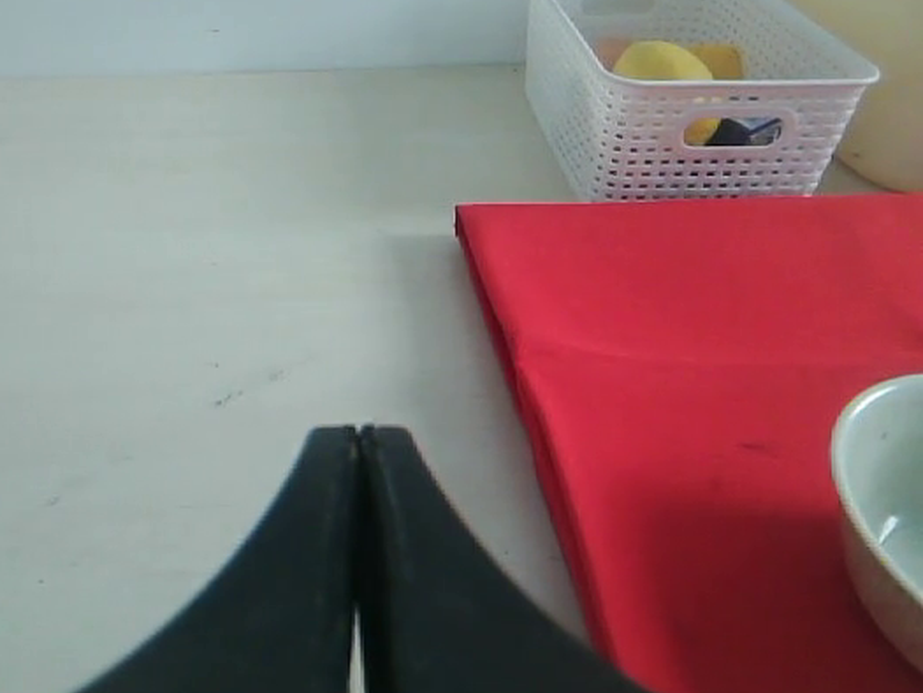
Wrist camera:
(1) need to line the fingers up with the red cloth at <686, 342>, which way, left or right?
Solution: Hmm, right.
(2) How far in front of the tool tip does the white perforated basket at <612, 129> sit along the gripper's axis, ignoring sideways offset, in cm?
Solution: Approx. 35.6 centimeters.
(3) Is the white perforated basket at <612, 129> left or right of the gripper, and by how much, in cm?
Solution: Probably 13.4 centimeters to the right.
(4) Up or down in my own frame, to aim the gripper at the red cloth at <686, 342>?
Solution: The gripper should go down.
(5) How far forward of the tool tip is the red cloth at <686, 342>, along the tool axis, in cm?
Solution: The red cloth at <686, 342>: 24.7 centimeters.
